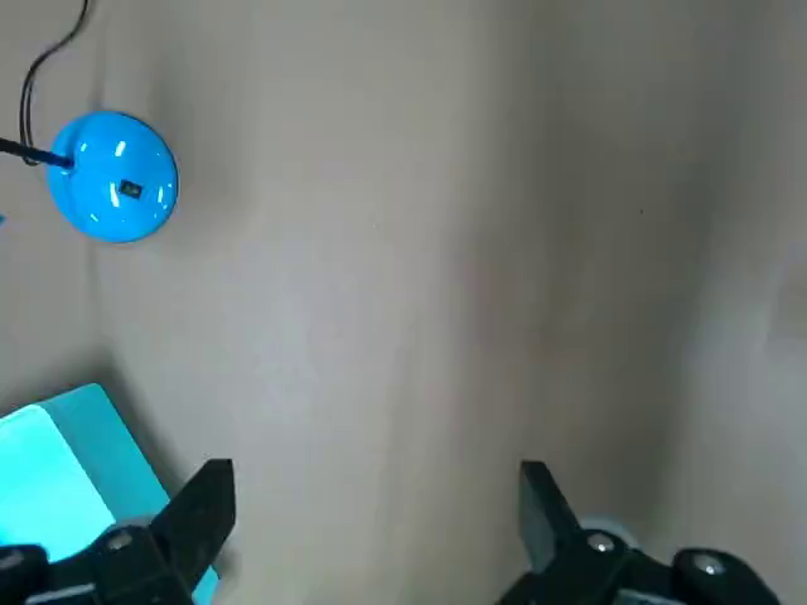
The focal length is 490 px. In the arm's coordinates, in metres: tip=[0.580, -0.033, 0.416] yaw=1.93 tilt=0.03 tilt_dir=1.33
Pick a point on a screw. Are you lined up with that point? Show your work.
Screw: pixel (704, 561)
Spot straight below the gripper: (395, 301)
Error right in the image: about 0.063 m
Error up in the image: about 0.013 m (measured parallel to the ground, though from here the point appears below the landing spot)
Image right, in the arm's axes = (cos(yaw), sin(yaw)) = (cos(1.93), sin(1.93)) = (-0.352, 0.936)
Image up, in the arm's axes = (-sin(yaw), cos(yaw)) = (-0.936, -0.352)
Move = error right * image right + error up * image up = 0.063 * (-0.352, 0.936) + 0.013 * (-0.936, -0.352) = (-0.034, 0.054) m
Goal = tip + move = (0.580, -0.033) + (-0.034, 0.054) = (0.546, 0.021) m
Length of the move = sqrt((-0.034)^2 + 0.054^2) = 0.064 m
Lined up (within 0.02 m)? 0.064 >= 0.02, so no
